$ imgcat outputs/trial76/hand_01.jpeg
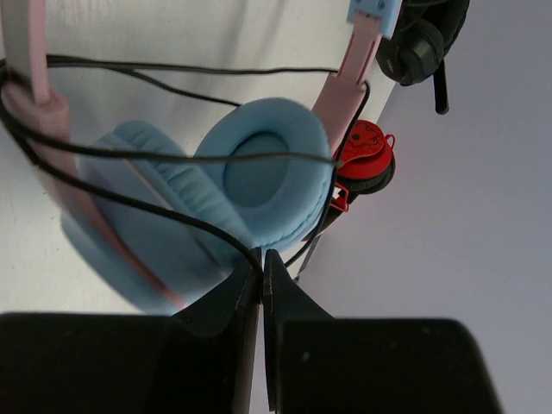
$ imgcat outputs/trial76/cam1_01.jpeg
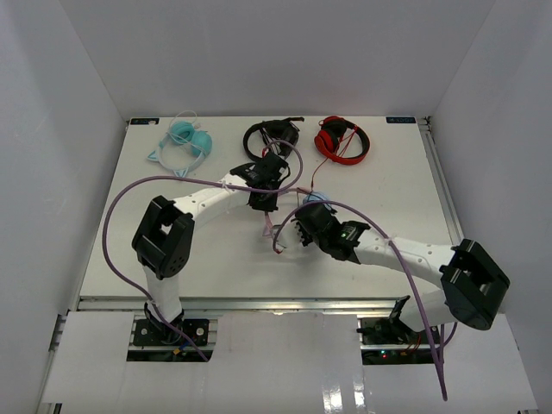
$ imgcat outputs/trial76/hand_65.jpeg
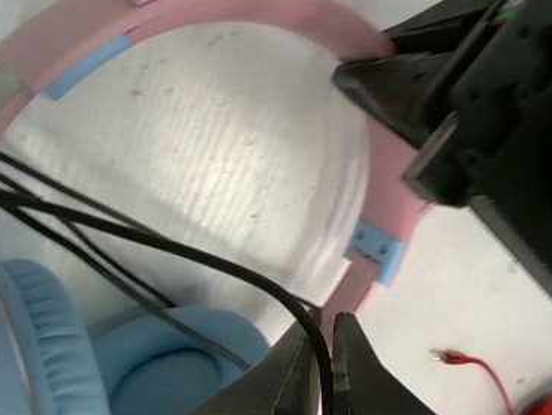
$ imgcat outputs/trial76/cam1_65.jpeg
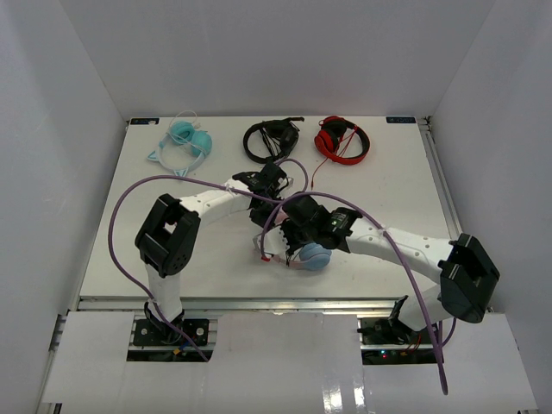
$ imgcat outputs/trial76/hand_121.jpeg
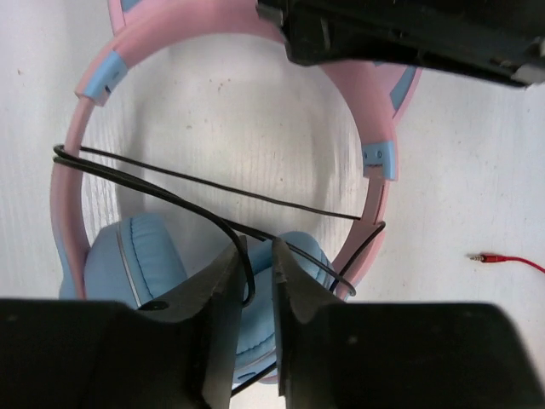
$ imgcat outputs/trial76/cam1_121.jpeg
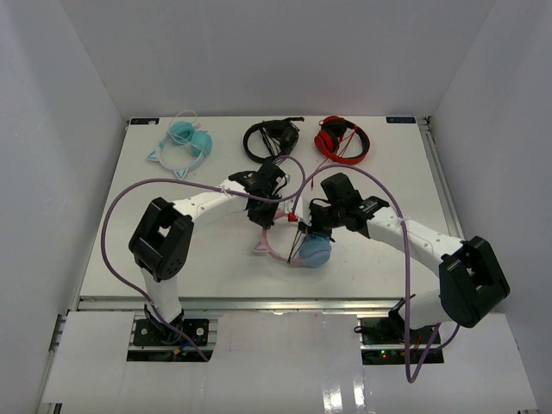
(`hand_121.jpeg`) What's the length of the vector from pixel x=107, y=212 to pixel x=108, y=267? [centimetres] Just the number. 8.5
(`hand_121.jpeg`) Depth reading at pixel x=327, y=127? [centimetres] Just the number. 24.1
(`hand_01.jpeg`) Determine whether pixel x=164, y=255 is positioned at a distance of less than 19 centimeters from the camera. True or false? true
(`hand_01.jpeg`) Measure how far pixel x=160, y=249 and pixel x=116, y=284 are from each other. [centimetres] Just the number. 2.3
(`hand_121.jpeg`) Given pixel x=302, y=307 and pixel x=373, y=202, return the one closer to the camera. pixel x=302, y=307
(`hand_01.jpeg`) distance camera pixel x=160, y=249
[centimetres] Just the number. 12.2
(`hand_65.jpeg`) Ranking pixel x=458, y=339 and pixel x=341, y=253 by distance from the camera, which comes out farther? pixel x=458, y=339
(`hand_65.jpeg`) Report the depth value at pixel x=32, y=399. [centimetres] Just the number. 15.6
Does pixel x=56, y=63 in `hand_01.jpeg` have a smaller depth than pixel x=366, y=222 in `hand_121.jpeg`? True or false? true
